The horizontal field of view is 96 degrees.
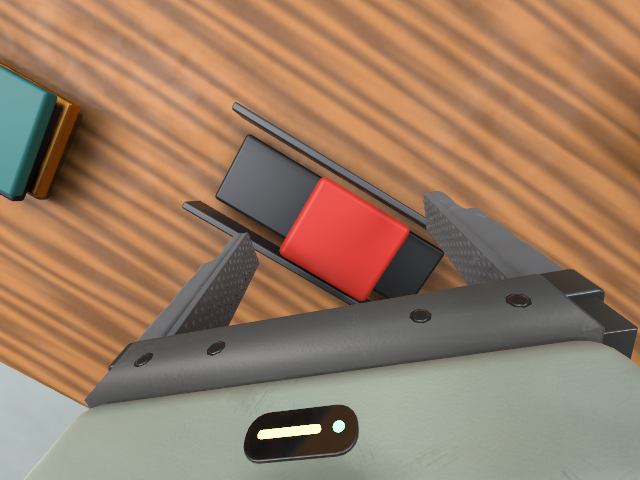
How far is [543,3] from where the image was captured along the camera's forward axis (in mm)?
264

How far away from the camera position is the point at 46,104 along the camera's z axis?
24.9cm

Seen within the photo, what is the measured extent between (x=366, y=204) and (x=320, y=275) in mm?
65

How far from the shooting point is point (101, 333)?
0.332 meters

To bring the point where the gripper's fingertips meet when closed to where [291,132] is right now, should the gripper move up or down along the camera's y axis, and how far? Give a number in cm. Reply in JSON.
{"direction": "up", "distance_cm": 10.1}

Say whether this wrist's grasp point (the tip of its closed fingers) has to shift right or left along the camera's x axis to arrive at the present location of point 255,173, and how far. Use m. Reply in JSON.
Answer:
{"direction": "left", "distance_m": 0.070}

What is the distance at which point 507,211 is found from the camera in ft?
0.967

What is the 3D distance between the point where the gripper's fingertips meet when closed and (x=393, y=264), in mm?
118

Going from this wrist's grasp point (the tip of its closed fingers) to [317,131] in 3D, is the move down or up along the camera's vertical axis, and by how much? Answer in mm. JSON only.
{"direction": "up", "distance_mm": 102}

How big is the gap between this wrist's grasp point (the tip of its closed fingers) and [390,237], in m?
0.055

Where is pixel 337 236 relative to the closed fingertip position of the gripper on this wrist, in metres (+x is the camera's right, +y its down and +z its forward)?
(0.003, 0.003, 0.036)

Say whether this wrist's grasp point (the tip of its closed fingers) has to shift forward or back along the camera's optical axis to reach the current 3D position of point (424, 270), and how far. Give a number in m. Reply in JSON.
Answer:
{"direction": "forward", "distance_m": 0.097}

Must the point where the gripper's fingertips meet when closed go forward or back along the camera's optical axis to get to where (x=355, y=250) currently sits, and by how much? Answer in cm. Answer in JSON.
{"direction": "forward", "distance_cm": 3.7}

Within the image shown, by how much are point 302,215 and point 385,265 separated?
7.4 centimetres

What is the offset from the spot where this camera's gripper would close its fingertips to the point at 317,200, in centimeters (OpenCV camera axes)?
(-1.2, -2.4, 3.2)

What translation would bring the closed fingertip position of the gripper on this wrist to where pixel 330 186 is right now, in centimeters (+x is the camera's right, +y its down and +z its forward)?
(-0.2, -3.4, 3.0)

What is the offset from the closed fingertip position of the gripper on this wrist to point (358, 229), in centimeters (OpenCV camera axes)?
(1.9, -0.2, 3.4)

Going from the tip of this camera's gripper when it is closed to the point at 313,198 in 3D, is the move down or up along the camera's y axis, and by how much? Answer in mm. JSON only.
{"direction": "up", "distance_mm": 25}

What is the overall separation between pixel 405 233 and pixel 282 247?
0.094m

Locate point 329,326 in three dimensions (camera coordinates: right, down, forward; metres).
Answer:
(0.002, 0.021, 0.070)
